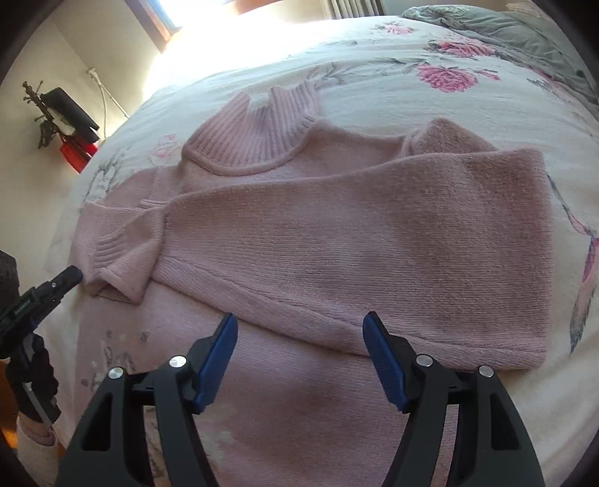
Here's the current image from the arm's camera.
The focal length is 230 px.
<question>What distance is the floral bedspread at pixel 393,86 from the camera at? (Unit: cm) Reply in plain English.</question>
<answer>About 19.4 centimeters from the camera.</answer>
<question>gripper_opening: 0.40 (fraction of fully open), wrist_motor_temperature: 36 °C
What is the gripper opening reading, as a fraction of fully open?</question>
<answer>0.40 of fully open</answer>
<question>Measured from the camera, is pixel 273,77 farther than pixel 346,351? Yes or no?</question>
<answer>yes</answer>
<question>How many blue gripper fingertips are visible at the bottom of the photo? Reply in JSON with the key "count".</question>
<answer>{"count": 2}</answer>
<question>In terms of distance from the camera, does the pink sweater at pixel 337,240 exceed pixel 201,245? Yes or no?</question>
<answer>no</answer>
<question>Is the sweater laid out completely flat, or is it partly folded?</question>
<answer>Partly folded</answer>
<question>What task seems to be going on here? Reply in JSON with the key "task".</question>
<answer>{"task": "folding a pink sweater on a bed"}</answer>
